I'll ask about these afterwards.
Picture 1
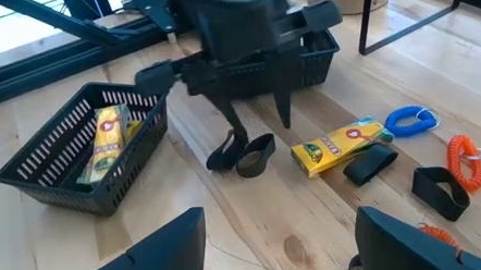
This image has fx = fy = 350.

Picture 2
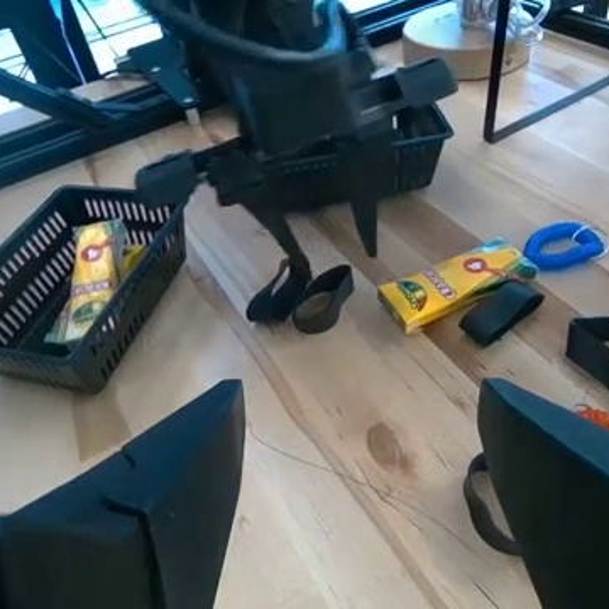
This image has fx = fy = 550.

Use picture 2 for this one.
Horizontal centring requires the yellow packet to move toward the left.
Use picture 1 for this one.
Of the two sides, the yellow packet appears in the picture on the right.
